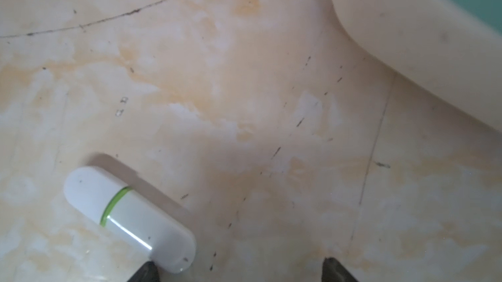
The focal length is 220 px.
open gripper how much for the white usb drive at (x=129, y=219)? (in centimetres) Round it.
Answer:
2cm
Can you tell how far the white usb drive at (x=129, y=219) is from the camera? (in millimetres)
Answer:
93mm
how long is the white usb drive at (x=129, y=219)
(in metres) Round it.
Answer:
0.06m
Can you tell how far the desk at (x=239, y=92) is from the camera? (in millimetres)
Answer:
103mm
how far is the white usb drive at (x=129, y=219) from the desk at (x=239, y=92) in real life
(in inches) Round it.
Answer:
3in
